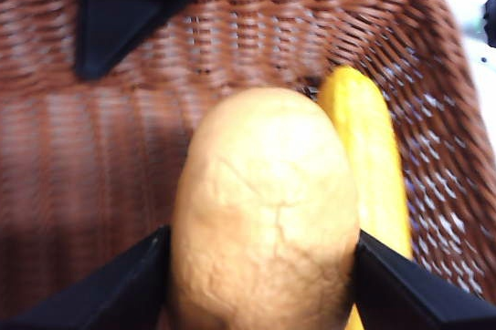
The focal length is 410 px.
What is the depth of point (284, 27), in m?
0.225
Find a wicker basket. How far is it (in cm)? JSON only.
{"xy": [51, 165], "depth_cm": 20.9}
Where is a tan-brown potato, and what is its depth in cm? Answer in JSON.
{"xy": [265, 228], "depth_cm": 9.8}
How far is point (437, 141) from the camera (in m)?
0.214
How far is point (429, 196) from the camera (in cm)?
22.1
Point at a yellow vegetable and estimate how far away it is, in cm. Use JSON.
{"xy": [370, 156], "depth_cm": 19.8}
